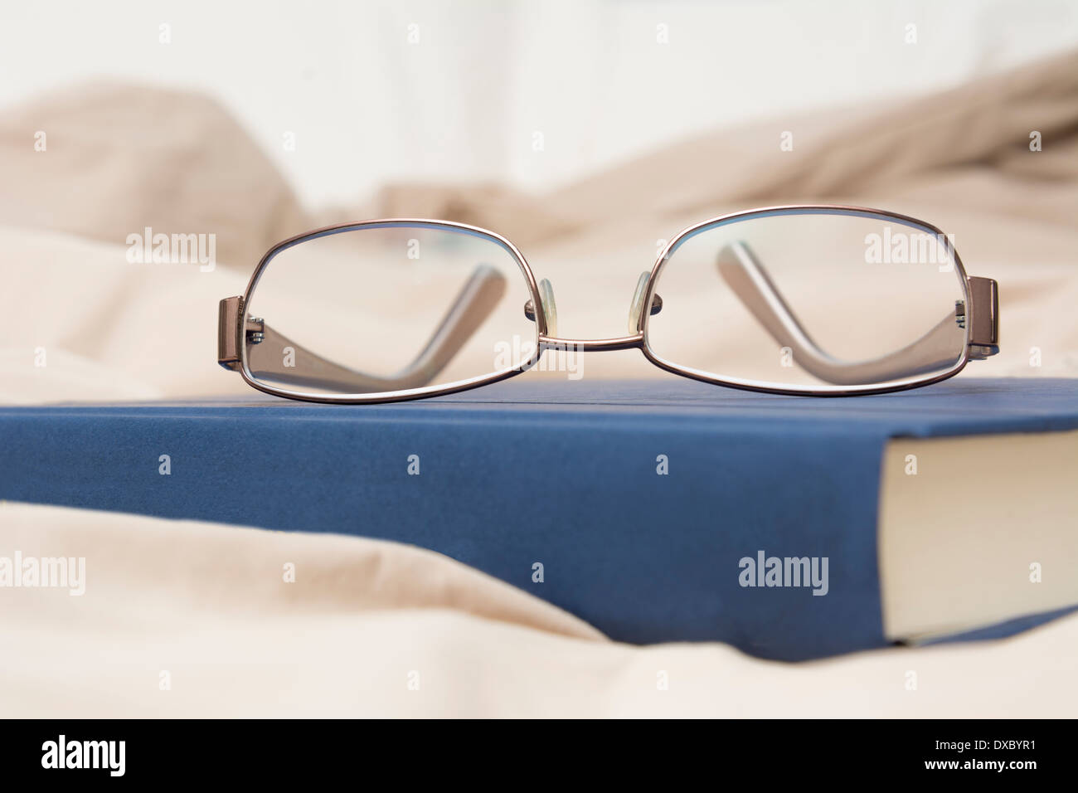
Q1. Tell me the distance between the camera and the silver frame rim at pixel (783, 388).
A1. 14.4 cm

Q2. size check: the eyeglass nose bridge or the silver frame rim at pixel (783, 388), which wins?
A2. the silver frame rim

Q3. How long is the eyeglass hinge at pixel (983, 318) physically?
A3. 1.3 cm

Q4. Give the depth of the eyeglass hinge at pixel (983, 318) relative to the camera.
A4. 15.4 cm

